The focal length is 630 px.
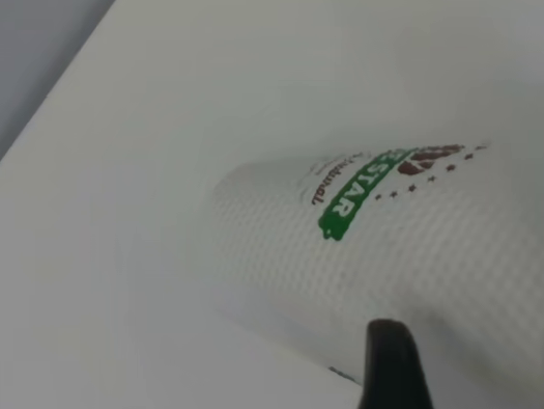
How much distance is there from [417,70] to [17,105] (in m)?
0.236

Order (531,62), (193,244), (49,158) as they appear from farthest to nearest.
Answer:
(49,158)
(193,244)
(531,62)

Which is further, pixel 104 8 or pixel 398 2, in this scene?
pixel 104 8

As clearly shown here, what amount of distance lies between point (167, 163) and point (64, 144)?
72 mm

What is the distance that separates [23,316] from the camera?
351 mm

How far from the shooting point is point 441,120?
233 mm

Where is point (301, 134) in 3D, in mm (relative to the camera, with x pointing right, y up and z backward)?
(12, 29, -265)

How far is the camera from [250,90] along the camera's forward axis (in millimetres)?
280

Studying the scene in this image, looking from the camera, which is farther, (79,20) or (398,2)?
(79,20)

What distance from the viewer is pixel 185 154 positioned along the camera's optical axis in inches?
11.72

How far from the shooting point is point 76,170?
33.6 centimetres

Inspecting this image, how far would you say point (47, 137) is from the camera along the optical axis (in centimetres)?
35.1

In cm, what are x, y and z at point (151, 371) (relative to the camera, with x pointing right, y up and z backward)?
(-5.7, -7.9, -30.0)

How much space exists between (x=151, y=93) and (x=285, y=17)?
0.079 m

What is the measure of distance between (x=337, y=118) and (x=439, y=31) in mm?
50

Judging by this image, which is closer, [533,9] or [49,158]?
[533,9]

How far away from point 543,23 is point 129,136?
19.4 cm

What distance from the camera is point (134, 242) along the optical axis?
1.022 ft

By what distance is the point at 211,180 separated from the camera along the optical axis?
0.945 feet

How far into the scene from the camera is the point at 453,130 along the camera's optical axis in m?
0.231

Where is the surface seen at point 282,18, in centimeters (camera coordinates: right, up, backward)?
(0.4, 7.9, -27.4)

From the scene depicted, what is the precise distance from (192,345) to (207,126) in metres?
0.100

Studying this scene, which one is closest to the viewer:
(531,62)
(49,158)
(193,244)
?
(531,62)
